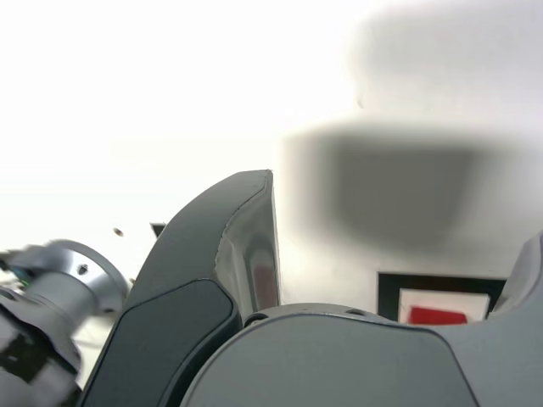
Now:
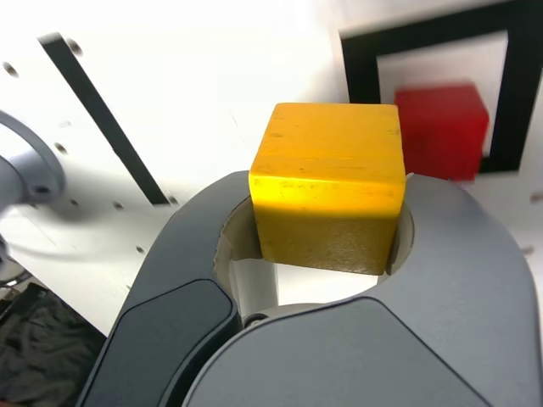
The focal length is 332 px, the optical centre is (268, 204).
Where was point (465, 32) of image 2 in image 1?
[461, 288]
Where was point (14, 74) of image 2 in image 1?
[121, 234]
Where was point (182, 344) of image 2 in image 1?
on the gripper
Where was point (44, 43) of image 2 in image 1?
[154, 225]
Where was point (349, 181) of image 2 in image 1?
out of view
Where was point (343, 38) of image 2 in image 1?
[379, 273]
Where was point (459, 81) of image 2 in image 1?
[455, 311]
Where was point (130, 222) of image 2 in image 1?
hidden
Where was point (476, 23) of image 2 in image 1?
[468, 286]
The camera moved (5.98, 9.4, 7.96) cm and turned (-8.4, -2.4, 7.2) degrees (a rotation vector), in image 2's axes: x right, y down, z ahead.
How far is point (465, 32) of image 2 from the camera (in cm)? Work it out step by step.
Match in image 1: (461, 288)
Lens distortion: small
With the camera's turn undone = (461, 288) rotated by (8.4, 2.4, -7.2) degrees = (482, 214)
Shift in y = 214 - 32 = 182 px
Pixels from centre = 214 - 204 = 10 px
Depth = (focal length * move down - pixels from centre * move ahead) / shift = (332 * 9.4 - 10 * 7.96) / 182 = (3120.8 - 79.6) / 182 = 3041.2 / 182 = 16.7 cm
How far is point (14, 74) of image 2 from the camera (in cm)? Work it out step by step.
Match in image 1: (121, 234)
Lens distortion: small
With the camera's turn undone = (121, 234) rotated by (8.4, 2.4, -7.2) degrees = (140, 202)
Shift in y = 202 - 74 = 128 px
Pixels from centre = 202 - 204 = -2 px
Depth = (focal length * move down - pixels from centre * move ahead) / shift = (332 * 9.4 - (-2) * 7.96) / 128 = (3120.8 - (-15.92)) / 128 = 3136.72 / 128 = 24.5 cm
